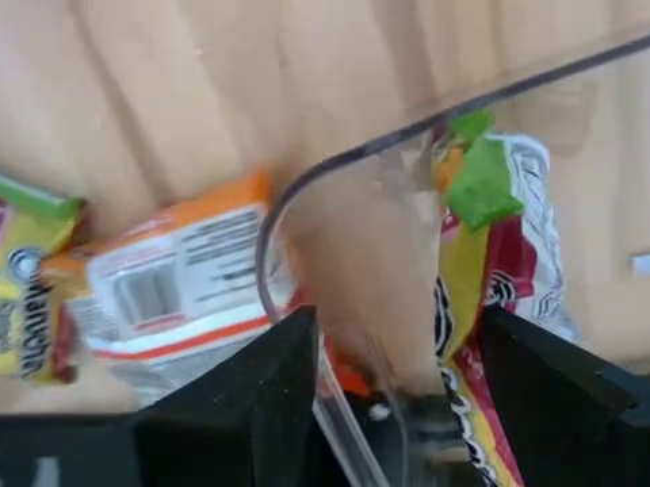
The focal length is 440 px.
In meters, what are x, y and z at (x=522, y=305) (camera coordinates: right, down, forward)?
(0.048, 0.015, 0.103)

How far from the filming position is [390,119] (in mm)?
186

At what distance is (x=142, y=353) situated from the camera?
216mm

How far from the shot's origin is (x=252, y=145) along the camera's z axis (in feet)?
0.675

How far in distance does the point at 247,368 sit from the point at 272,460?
1.5 cm

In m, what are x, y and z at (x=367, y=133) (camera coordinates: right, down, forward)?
(0.019, -0.048, 0.190)

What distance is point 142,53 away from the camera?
0.201m

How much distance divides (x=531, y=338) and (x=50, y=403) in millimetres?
360

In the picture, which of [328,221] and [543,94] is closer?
[543,94]

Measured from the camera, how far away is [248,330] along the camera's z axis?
0.200 metres

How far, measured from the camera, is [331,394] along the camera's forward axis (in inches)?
8.35

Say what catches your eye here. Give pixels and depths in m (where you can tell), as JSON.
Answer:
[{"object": "green-and-pink packet", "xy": [494, 271], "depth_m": 0.101}, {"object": "clear bin", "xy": [339, 176]}, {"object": "orange packet", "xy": [176, 291], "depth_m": 0.209}]

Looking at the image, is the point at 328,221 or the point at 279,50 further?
the point at 328,221

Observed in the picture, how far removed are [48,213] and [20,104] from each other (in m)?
0.055

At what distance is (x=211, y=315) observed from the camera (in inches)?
8.02

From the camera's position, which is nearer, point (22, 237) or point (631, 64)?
point (631, 64)

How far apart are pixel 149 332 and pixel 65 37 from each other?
0.140 metres

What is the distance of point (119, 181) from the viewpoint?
0.233 meters
